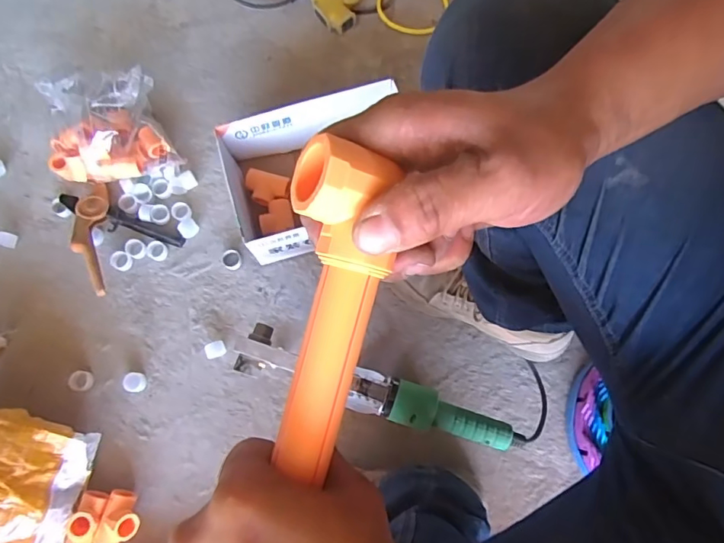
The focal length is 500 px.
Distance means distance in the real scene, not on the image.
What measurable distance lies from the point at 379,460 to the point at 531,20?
0.58 meters

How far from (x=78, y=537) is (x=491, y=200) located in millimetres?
717

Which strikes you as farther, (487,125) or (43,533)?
(43,533)

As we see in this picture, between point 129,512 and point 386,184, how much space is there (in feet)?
2.20

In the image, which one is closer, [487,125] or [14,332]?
[487,125]

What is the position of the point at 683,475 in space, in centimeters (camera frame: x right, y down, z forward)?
(23.7, 15.0, 37.1)

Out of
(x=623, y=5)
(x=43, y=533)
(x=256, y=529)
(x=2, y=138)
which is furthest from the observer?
(x=2, y=138)

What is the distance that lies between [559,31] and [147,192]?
2.228 ft

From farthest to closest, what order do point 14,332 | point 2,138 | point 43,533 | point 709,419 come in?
point 2,138, point 14,332, point 43,533, point 709,419

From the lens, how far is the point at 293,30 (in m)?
0.88

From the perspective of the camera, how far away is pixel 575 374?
2.405 feet

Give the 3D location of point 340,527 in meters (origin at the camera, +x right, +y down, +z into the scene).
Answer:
(-0.008, 0.099, 0.195)

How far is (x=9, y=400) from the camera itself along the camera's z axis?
0.73 meters

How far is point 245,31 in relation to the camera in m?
0.89

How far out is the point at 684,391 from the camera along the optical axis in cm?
38.1

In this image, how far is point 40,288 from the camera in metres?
0.78

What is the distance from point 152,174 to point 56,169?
14.9cm

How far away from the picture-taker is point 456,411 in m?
0.63

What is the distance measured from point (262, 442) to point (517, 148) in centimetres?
17.1

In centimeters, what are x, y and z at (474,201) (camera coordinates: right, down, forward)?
(4.2, -2.6, 19.0)

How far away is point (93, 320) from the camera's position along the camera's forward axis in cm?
76.8

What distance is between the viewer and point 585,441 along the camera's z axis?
65.7cm

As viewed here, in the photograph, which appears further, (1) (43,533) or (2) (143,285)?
(2) (143,285)
